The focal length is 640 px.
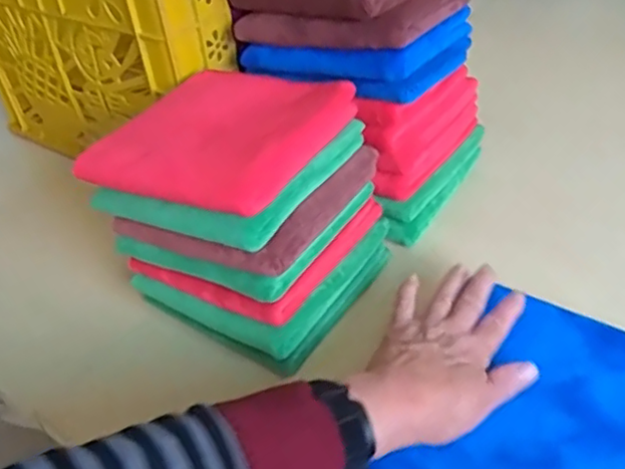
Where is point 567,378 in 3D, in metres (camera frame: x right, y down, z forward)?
(0.186, 0.103, 0.483)

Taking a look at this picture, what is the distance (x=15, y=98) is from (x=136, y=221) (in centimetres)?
46.6

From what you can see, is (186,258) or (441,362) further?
(186,258)

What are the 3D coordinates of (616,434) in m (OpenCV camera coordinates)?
(0.207, 0.135, 0.455)

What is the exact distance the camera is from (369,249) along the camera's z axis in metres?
0.580

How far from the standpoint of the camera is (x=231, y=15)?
0.620 metres

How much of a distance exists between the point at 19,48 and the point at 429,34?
484 millimetres

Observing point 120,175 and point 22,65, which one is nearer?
point 120,175

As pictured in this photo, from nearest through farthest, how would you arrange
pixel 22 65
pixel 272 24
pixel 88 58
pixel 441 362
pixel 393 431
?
pixel 393 431 < pixel 441 362 < pixel 272 24 < pixel 88 58 < pixel 22 65

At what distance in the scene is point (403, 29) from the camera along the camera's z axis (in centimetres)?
50.5

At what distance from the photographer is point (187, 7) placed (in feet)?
1.888

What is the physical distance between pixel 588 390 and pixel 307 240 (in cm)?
22.9

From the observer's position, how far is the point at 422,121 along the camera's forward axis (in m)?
0.596

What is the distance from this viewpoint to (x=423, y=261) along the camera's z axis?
610 millimetres

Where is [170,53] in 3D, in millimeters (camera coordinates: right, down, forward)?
(-134, -169, 586)

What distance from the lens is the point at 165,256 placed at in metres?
0.526

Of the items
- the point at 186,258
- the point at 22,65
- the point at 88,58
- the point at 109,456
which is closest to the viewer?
the point at 109,456

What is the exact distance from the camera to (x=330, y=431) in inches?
15.11

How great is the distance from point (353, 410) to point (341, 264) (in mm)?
172

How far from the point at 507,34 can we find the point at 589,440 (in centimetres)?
63.2

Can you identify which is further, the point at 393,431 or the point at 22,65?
the point at 22,65

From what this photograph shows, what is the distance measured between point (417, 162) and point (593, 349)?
21.5cm

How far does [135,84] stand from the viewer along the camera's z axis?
2.134ft
